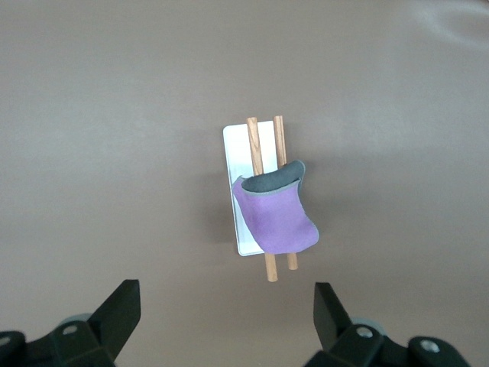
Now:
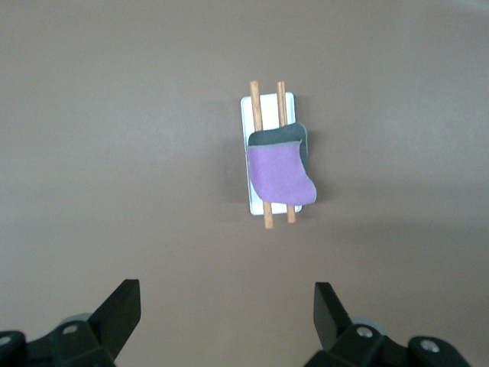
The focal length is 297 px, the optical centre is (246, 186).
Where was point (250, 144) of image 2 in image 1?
[250, 190]
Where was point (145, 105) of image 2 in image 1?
[104, 135]
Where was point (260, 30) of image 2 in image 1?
[241, 49]
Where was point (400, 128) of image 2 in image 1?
[387, 156]
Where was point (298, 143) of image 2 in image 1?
[297, 182]
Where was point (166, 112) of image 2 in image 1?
[132, 143]
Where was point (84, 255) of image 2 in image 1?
[31, 323]
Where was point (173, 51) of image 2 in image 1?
[138, 70]
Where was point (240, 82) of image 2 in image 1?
[222, 109]
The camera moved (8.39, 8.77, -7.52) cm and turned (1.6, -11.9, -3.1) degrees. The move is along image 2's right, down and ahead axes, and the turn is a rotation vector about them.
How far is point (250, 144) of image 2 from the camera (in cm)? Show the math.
Match in image 1: (250, 190)
Lens distortion: small
With the camera's turn undone = (250, 190) rotated by (-1.6, 11.9, 3.1) degrees = (312, 200)
Shift in x = 312 - 250 = 62 px
Pixels from centre = 312 - 246 = 66 px
Depth = (focal length * move right - pixels from centre * move ahead) / shift = (297 * 8.39 - 66 * (-7.52)) / 62 = (2491.83 - (-496.32)) / 62 = 2988.15 / 62 = 48.2 cm
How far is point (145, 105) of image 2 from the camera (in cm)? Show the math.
Match in image 1: (104, 135)
Lens distortion: small
With the camera's turn undone = (104, 135) rotated by (-1.6, 11.9, 3.1) degrees = (177, 141)
Shift in y = 141 - 105 = 36 px
Pixels from centre = 141 - 186 = -45 px
Depth = (focal length * move down - pixels from centre * move ahead) / shift = (297 * 8.77 - (-45) * (-7.52)) / 36 = (2604.69 - 338.4) / 36 = 2266.29 / 36 = 63.0 cm
